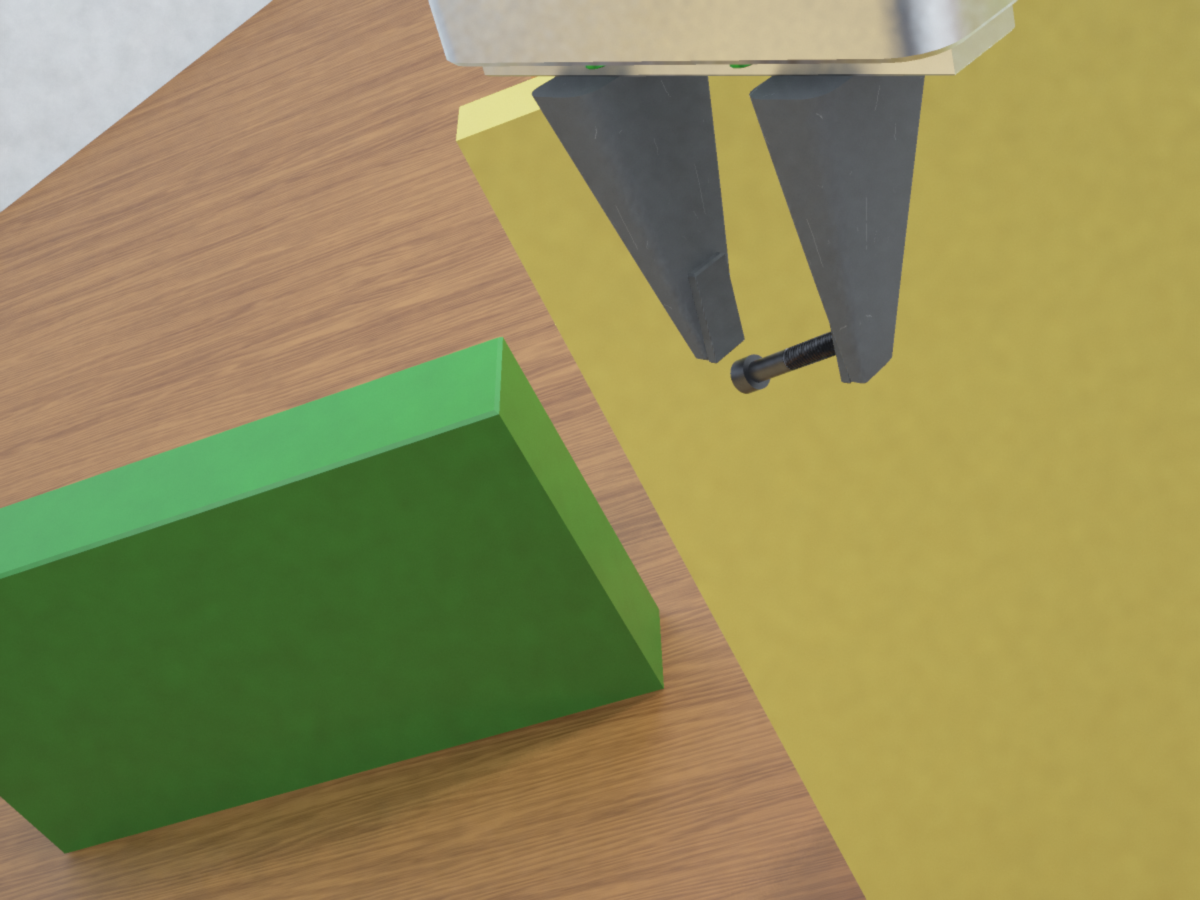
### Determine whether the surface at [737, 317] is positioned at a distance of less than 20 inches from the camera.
Yes

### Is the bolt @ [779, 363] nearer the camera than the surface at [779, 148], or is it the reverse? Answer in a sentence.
Measured from the camera, the closer of the bolt @ [779, 363] and the surface at [779, 148] is the surface at [779, 148].

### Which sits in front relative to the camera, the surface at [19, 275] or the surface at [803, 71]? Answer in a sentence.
Between the surface at [19, 275] and the surface at [803, 71], the one closer to the camera is the surface at [803, 71].

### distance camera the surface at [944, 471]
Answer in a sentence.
The z-distance from the camera to the surface at [944, 471] is 21.5 inches.

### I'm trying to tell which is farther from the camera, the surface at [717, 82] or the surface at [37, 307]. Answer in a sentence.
Comparing how far the surface at [717, 82] and the surface at [37, 307] are from the camera, the farther is the surface at [37, 307].

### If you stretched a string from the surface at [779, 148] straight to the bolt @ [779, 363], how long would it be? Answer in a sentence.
The segment joining the surface at [779, 148] and the bolt @ [779, 363] has a length of 2.5 inches.

